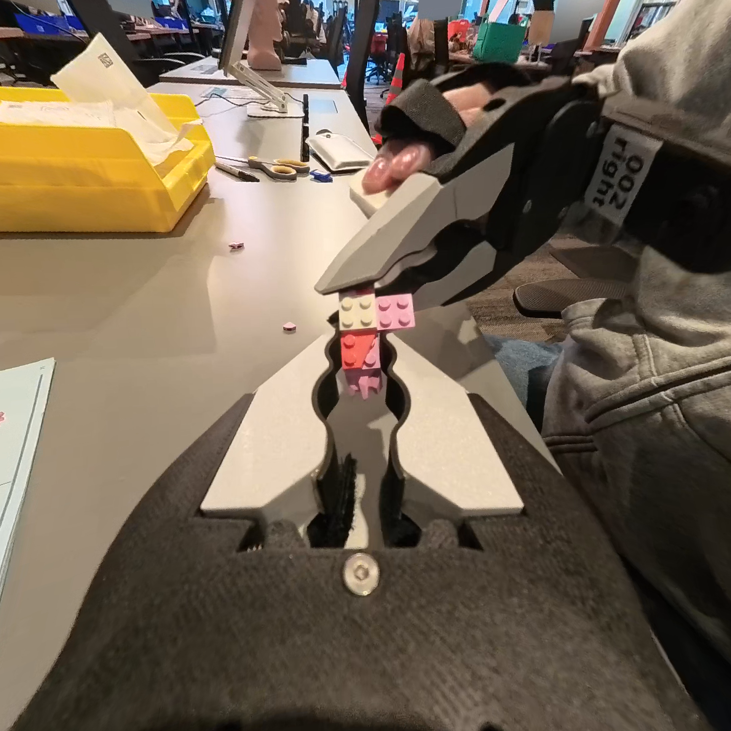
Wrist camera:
depth from camera for the spot at pixel (632, 524)
I need it in metres. Just the number.
Answer:
0.212
What's the camera depth reading for the spot at pixel (443, 449)? I need it in metres. Just the number.
Answer:
0.077
How far is the spot at pixel (573, 99) from me, looking through this camera? I need it in metres. Just the number.
Answer:
0.132
Which lies at a shorter distance from the camera: the spot at pixel (349, 356) or the spot at pixel (255, 393)?
Answer:
spot at pixel (255, 393)
Estimate the camera's range to the spot at pixel (428, 562). I need it in metres. Just the number.
Answer:
0.052
